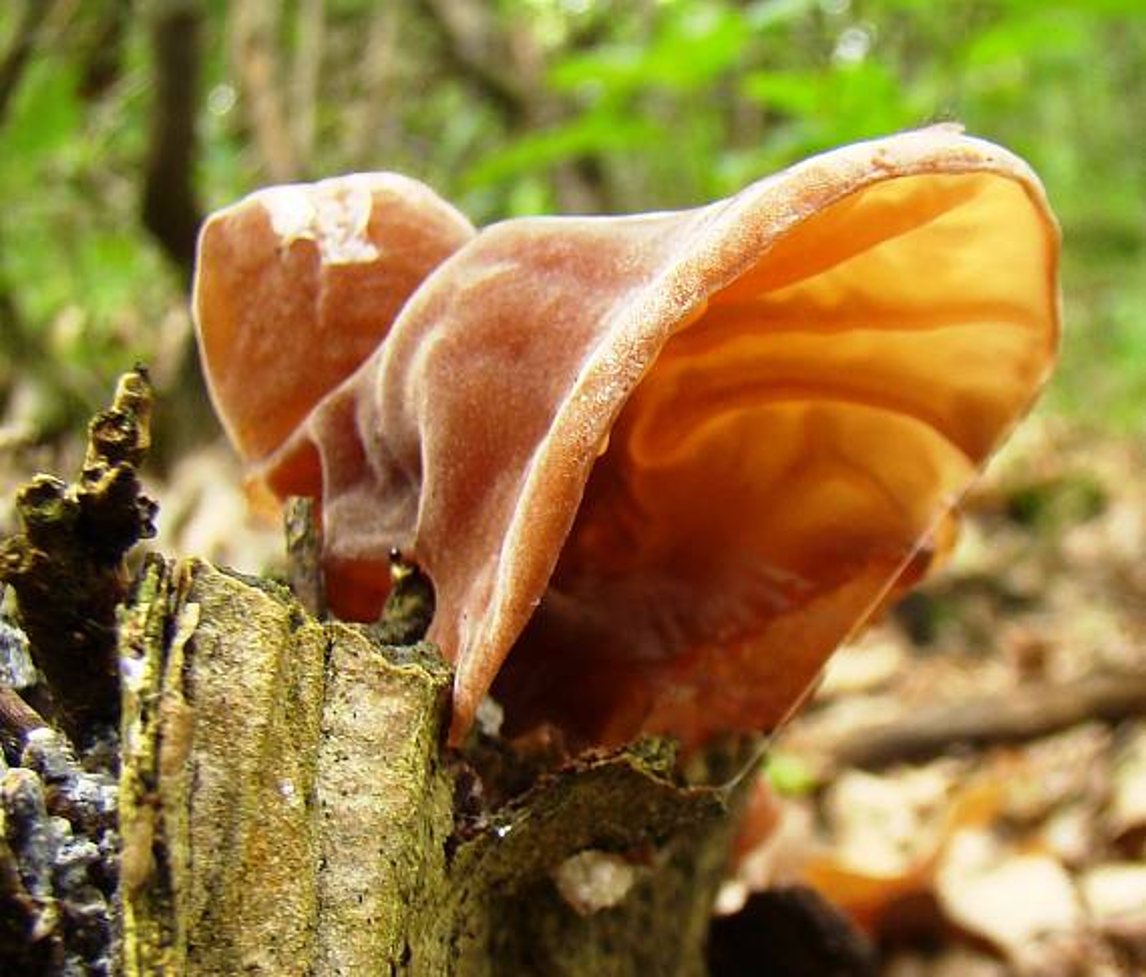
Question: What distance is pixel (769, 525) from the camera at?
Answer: 15.2 cm

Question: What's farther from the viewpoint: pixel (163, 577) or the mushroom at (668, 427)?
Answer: The mushroom at (668, 427)

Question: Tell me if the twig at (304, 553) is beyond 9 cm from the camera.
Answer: Yes

